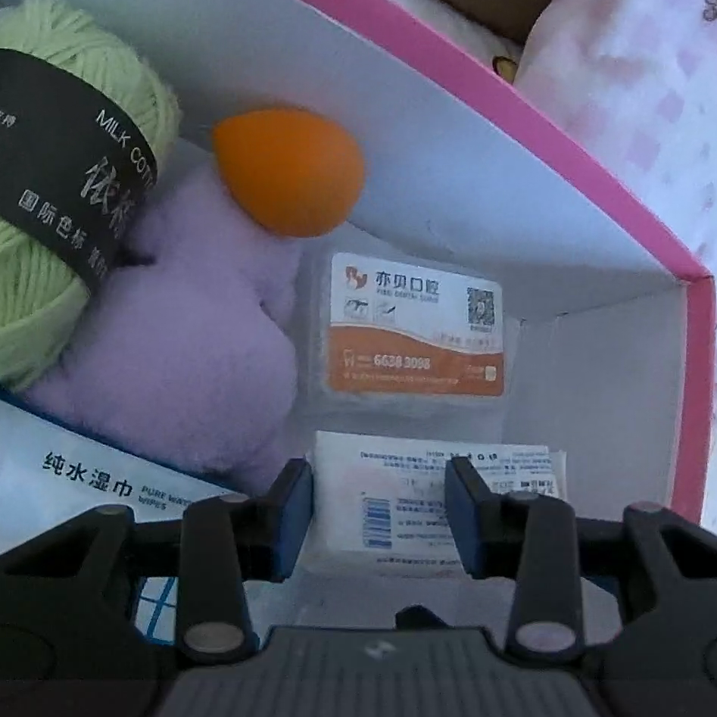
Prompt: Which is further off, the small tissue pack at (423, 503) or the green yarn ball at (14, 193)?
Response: the small tissue pack

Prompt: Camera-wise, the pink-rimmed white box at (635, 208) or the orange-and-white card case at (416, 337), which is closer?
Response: the pink-rimmed white box

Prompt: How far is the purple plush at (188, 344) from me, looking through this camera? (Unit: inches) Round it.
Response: around 6 inches

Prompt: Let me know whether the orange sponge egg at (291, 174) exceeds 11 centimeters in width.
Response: no

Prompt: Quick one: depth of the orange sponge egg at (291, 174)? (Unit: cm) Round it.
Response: around 17 centimeters

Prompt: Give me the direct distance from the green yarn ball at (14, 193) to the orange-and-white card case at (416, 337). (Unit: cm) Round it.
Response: around 14 centimeters

